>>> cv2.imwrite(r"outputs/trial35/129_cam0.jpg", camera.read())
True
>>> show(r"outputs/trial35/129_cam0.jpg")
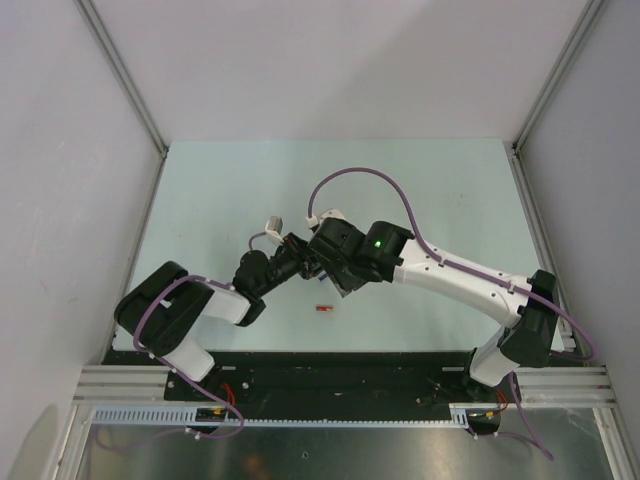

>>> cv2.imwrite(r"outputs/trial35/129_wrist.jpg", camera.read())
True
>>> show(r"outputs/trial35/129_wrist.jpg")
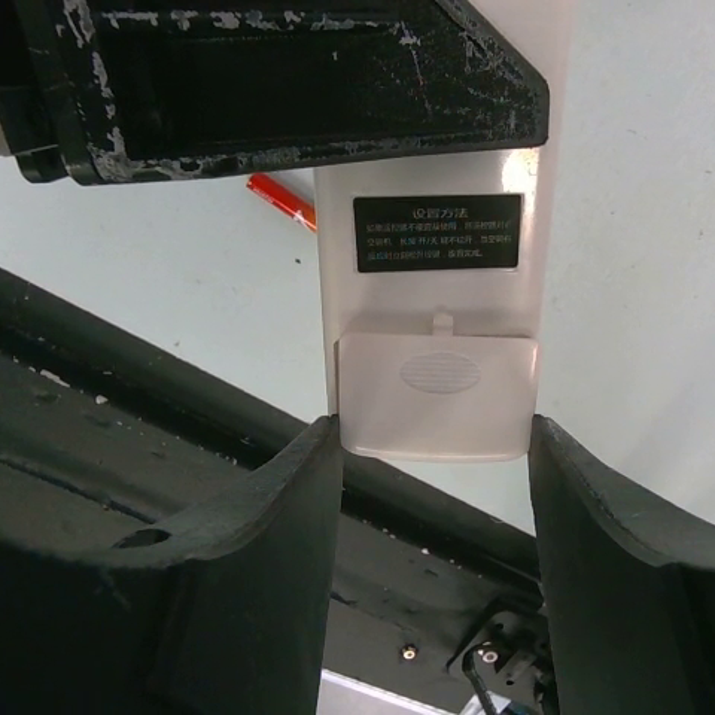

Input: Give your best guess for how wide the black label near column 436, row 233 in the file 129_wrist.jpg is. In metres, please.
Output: 0.017 m
